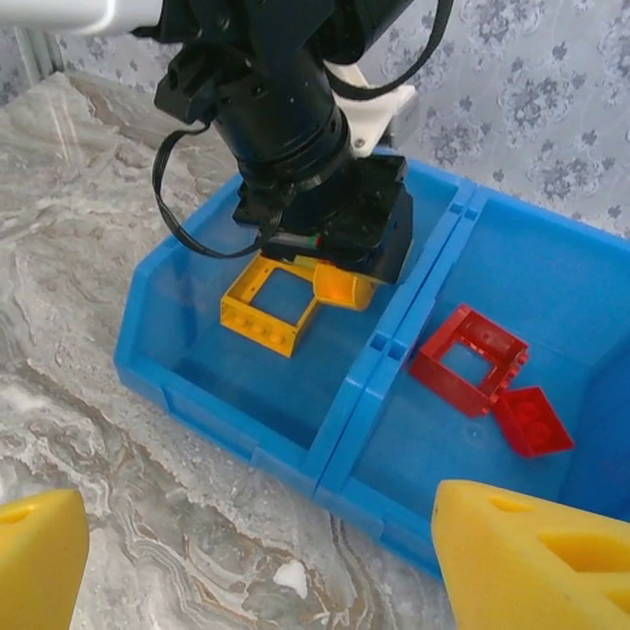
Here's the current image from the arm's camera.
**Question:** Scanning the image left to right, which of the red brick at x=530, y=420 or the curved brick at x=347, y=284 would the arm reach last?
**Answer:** the red brick

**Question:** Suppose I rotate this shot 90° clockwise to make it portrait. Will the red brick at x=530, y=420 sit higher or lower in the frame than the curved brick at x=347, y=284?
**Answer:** lower

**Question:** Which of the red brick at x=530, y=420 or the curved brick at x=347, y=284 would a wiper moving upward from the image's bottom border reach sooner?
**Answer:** the red brick

